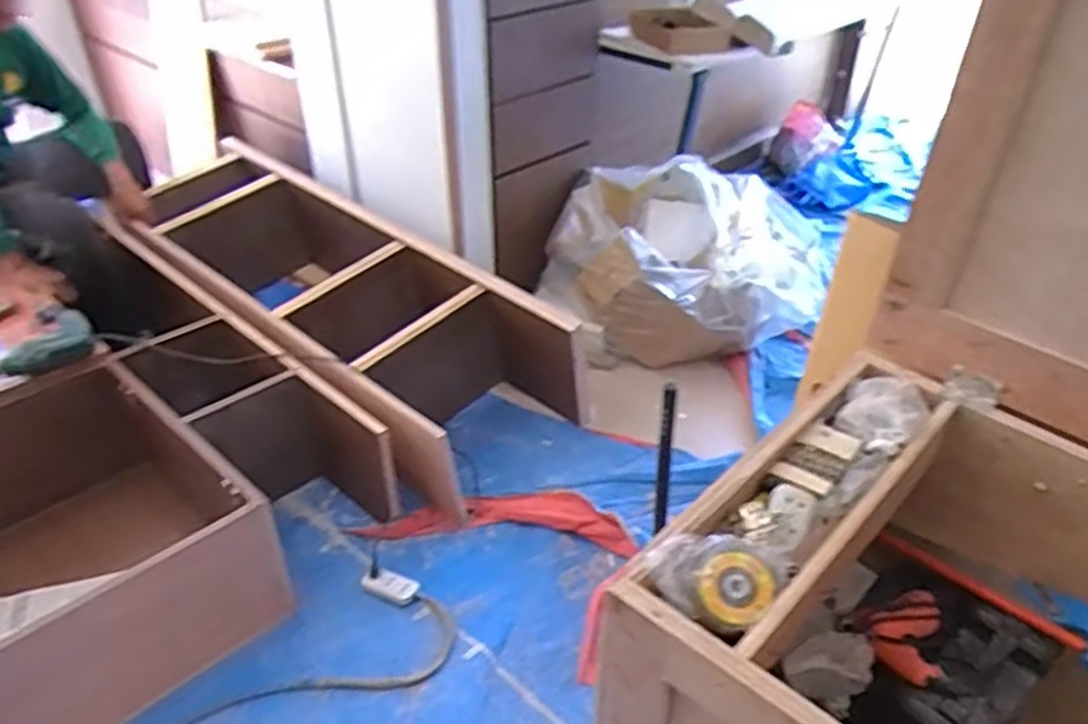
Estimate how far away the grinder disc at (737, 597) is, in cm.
96.1
